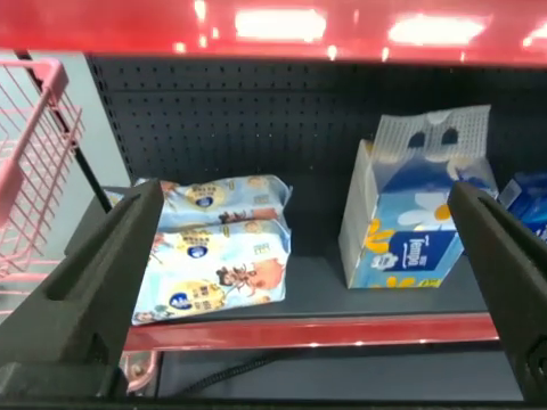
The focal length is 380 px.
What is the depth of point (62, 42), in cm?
19.5
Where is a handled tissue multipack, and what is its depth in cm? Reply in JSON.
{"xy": [399, 243], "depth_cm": 45.9}
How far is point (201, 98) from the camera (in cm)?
58.6
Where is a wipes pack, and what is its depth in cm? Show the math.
Location: (214, 271)
Endpoints: (203, 226), (215, 310)
Apparent size = sqrt((215 - 203)^2 + (310 - 226)^2) = 85 px
True size: about 10.8 cm
Distance = focal length * true size / apparent size = 380 * 10.8 / 85 = 48.3 cm
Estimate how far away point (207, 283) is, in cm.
45.2
